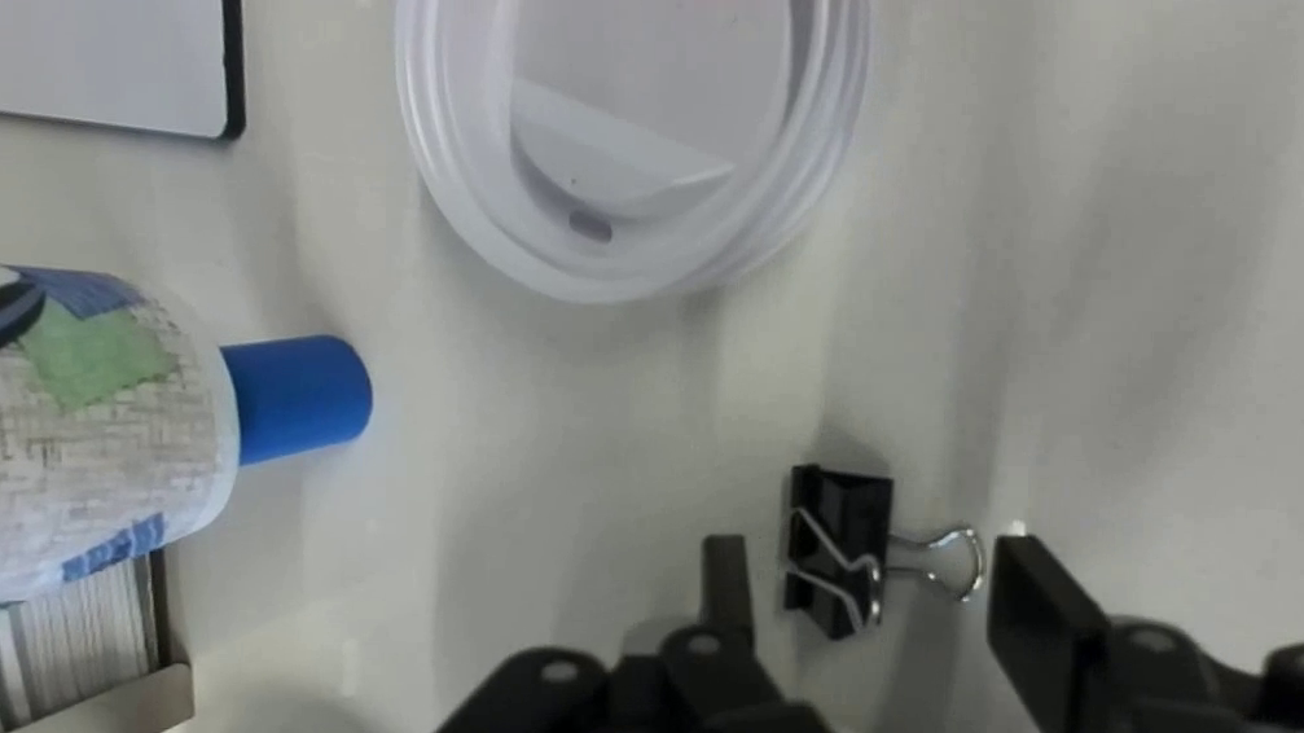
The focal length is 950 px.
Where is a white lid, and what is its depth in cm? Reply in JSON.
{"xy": [629, 124], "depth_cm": 18.5}
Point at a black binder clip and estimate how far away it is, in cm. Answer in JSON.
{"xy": [843, 535], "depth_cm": 19.2}
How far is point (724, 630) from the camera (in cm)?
13.0
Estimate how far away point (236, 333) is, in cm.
27.1
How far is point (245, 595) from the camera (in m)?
0.29
